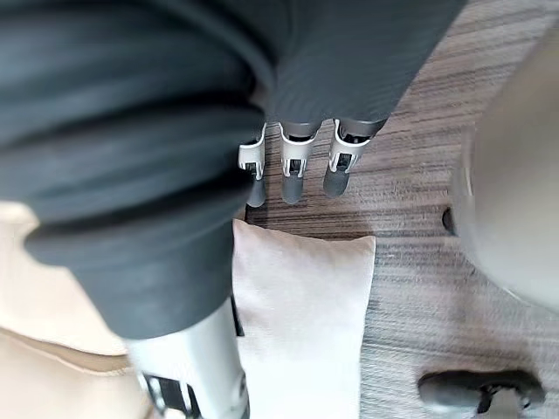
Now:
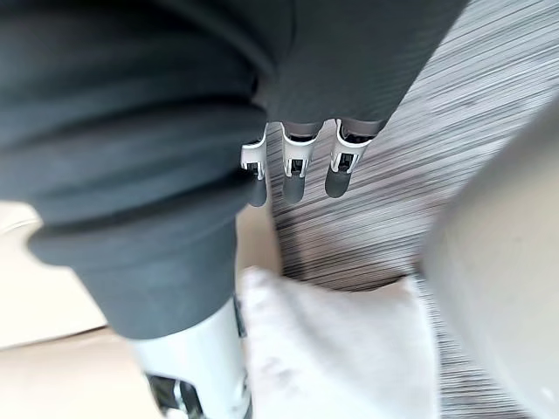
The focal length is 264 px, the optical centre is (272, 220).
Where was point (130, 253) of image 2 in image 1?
on the gripper
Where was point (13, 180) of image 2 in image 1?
on the gripper
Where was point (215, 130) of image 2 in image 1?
on the gripper
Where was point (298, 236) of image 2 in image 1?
hidden
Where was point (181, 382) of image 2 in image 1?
moved
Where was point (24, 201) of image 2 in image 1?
on the gripper
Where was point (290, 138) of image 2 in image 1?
on the gripper
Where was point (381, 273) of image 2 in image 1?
hidden
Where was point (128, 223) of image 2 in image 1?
on the gripper
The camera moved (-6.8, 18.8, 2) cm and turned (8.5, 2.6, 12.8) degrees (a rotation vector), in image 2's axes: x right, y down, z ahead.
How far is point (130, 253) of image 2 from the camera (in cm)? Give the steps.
Same point in image 1: it moves with the camera, so can't triangulate
Estimated depth ~ 4.9 cm
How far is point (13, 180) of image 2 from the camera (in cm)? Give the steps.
Same point in image 1: it moves with the camera, so can't triangulate
Estimated depth ~ 4.4 cm
